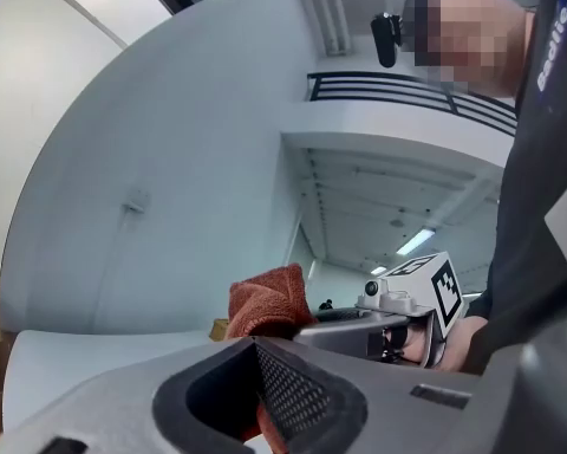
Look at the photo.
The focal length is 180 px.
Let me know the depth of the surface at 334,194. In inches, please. 102.5 in.
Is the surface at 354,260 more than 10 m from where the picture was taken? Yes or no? No.
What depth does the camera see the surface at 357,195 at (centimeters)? Looks like 244.8 cm.
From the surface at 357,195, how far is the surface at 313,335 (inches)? That's roughly 101.9 in.
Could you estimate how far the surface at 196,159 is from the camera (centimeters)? I'd say 76.2 cm.
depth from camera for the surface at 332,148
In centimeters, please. The surface at 332,148 sits about 153.9 cm away.
